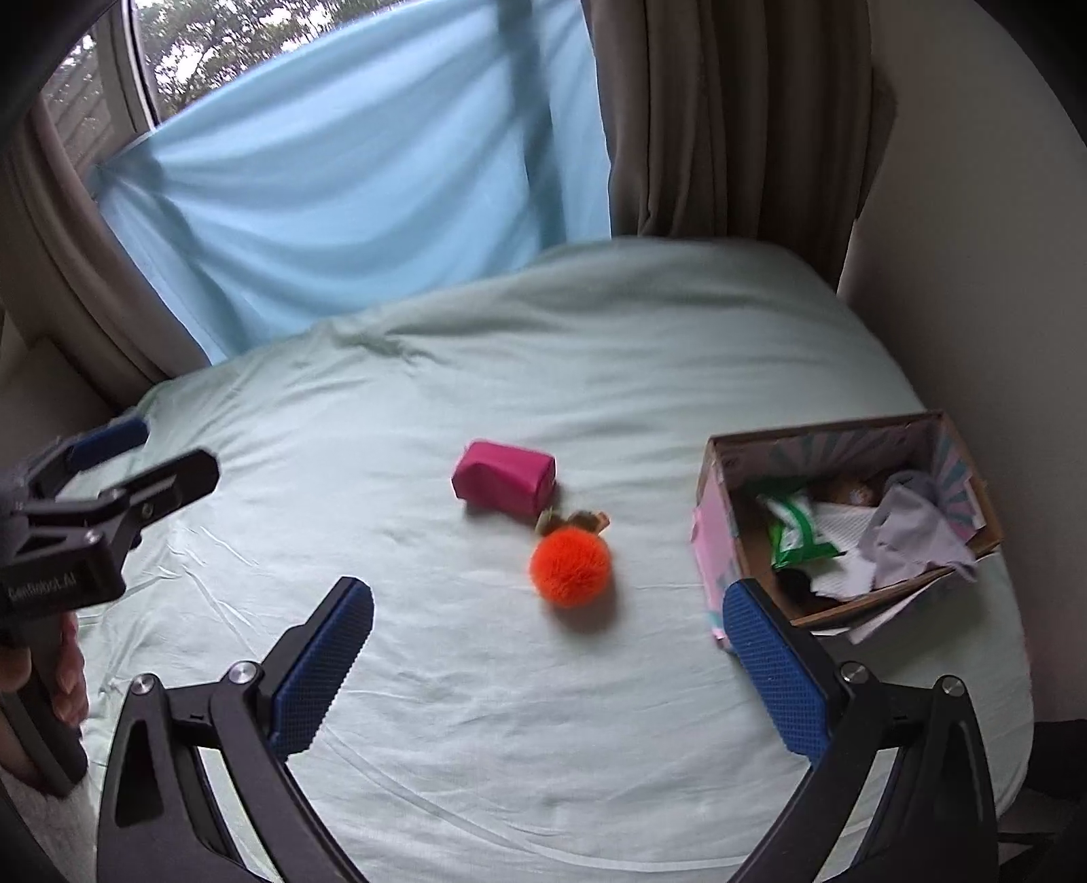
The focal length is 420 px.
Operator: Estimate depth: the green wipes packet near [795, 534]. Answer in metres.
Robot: 0.299 m
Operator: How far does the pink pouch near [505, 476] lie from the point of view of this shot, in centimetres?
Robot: 39.3 cm
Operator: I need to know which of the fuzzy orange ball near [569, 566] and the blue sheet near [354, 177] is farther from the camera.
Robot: the blue sheet
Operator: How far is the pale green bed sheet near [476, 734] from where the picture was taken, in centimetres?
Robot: 29.9 cm
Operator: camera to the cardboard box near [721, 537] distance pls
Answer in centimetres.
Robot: 29.7 cm
